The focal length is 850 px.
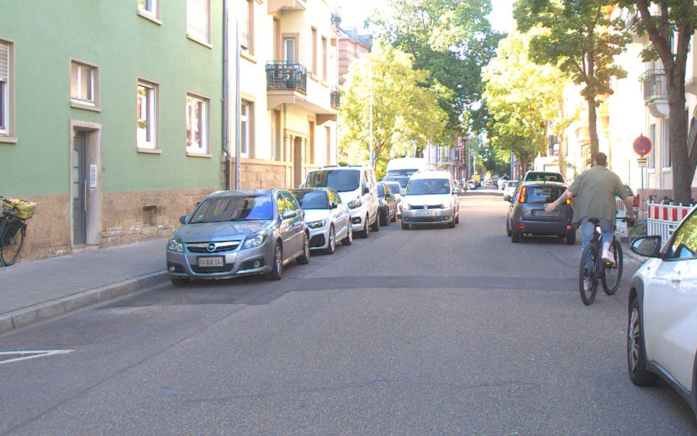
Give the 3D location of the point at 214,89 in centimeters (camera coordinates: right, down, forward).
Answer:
(-387, -354, 2473)

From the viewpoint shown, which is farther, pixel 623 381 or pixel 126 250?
pixel 126 250

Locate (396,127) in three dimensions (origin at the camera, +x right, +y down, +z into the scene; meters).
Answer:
(3.31, -6.03, 58.71)

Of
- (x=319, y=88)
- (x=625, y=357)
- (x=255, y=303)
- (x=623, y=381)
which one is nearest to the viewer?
(x=623, y=381)

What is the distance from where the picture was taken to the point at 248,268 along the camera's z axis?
13134 millimetres

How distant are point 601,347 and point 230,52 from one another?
20.1m

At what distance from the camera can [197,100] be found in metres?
23.9

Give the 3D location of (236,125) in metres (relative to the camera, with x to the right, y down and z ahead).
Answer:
(-3.52, -2.77, 26.86)

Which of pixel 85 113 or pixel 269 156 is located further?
pixel 269 156

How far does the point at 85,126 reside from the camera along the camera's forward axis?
17072 millimetres

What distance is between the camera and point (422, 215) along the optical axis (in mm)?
27186

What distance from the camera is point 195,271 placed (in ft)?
43.1

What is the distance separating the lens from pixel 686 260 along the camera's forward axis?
18.0 ft

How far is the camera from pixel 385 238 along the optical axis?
2307 centimetres

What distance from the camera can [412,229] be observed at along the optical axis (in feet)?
87.9

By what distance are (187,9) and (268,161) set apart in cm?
853

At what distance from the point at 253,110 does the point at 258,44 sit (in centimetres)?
222

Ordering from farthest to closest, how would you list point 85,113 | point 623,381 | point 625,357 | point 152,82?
point 152,82 > point 85,113 > point 625,357 > point 623,381

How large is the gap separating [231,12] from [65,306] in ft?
53.8

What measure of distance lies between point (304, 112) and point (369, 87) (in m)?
25.6

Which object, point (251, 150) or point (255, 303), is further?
point (251, 150)

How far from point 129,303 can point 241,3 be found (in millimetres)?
17206

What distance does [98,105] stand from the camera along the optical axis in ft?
58.2
